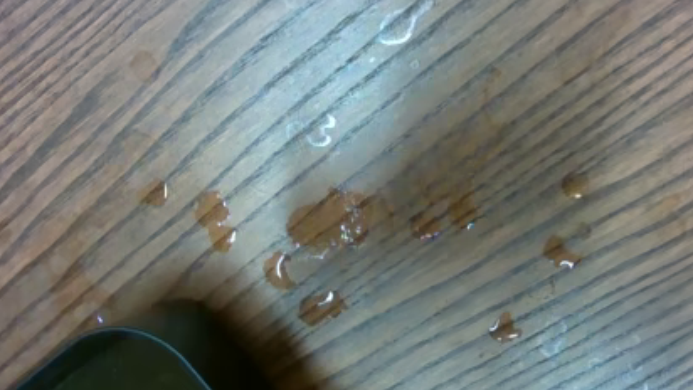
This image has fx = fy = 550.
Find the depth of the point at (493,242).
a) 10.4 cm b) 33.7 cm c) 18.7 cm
c

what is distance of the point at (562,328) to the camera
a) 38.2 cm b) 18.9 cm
b

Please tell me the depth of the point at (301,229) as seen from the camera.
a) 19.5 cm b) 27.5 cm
a

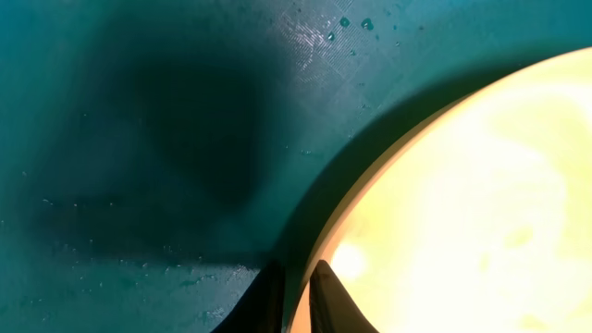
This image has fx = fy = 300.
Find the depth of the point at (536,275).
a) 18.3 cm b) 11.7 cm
b

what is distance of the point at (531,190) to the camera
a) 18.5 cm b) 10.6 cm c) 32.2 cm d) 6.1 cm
b

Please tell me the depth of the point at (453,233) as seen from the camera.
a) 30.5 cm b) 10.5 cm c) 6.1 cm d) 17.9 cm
b

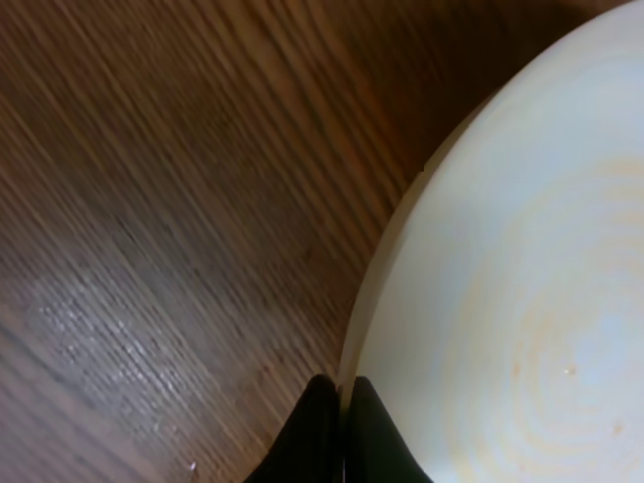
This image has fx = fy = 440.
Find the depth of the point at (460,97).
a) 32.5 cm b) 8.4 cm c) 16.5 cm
c

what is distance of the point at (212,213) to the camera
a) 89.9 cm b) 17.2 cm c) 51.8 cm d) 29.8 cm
b

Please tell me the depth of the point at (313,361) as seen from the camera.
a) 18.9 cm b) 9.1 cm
a

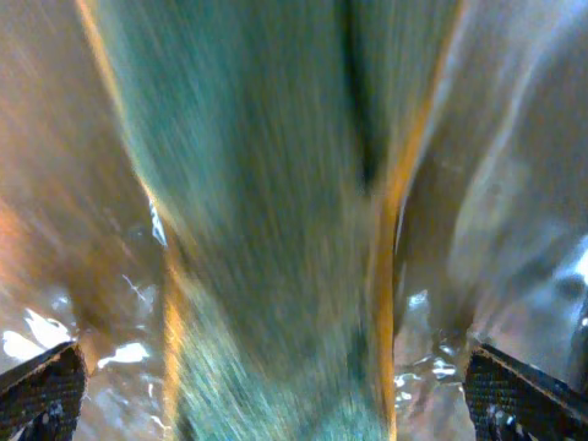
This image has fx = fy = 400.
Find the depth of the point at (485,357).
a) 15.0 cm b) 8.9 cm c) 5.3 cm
b

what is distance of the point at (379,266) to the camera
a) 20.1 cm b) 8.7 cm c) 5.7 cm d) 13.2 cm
b

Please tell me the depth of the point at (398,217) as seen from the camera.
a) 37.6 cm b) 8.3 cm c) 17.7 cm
b

